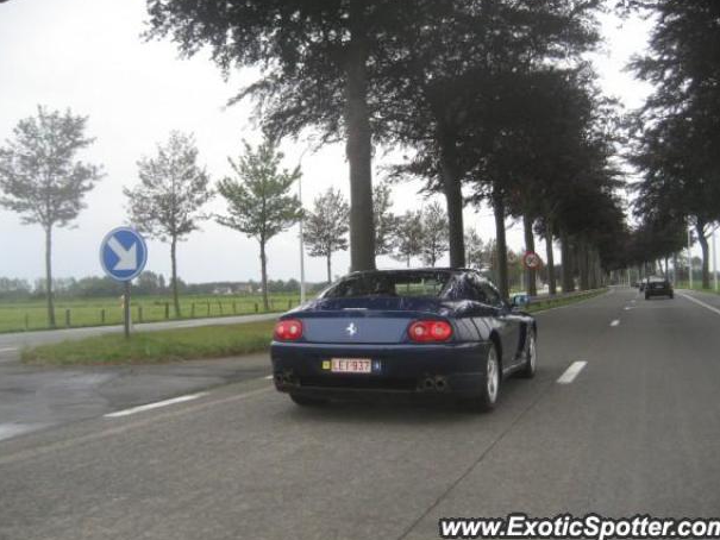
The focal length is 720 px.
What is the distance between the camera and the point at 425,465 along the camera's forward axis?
4618mm

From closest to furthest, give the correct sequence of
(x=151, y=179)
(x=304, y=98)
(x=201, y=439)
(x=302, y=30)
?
(x=201, y=439) < (x=302, y=30) < (x=304, y=98) < (x=151, y=179)

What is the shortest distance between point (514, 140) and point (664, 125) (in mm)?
5552

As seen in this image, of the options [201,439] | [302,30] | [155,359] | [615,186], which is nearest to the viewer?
[201,439]

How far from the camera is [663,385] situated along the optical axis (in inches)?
315

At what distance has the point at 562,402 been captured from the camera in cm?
699

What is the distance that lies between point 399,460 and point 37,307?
5797 cm

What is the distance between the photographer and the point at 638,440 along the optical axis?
17.3 feet

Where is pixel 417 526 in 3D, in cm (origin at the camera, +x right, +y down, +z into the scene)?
(28, 124, 347)

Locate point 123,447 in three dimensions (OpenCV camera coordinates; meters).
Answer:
(-1.72, 1.29, 5.21)

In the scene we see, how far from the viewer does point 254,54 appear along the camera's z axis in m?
16.9

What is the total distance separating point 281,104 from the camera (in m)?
19.5

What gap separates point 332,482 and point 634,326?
15657 mm

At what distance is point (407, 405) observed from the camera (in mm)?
6293

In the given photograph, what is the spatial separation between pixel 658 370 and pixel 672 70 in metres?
17.2

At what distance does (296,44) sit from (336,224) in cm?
3147

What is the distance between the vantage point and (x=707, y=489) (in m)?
4.00

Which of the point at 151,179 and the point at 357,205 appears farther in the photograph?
the point at 151,179

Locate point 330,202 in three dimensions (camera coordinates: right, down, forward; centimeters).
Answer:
(-198, -448, 4769)

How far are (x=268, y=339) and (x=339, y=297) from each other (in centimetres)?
697

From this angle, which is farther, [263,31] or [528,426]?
[263,31]

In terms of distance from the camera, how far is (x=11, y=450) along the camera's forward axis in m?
5.19

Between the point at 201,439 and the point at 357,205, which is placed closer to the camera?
the point at 201,439
